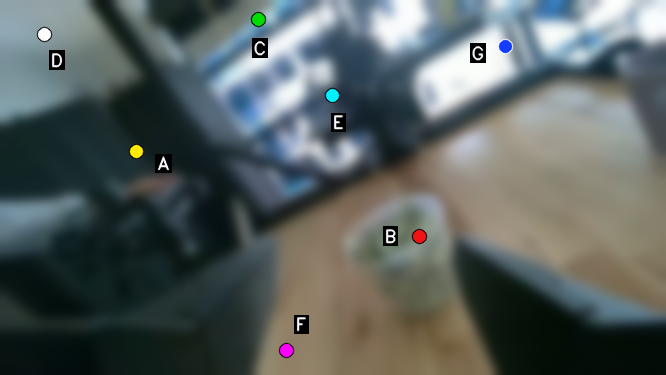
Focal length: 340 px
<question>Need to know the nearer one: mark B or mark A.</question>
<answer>mark B</answer>
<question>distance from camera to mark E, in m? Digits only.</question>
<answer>0.58</answer>
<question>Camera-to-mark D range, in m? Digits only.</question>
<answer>1.28</answer>
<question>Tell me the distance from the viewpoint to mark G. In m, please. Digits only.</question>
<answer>2.38</answer>
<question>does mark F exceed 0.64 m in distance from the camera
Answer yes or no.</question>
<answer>no</answer>
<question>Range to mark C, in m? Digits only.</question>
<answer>2.37</answer>
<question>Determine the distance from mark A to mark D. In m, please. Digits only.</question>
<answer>0.54</answer>
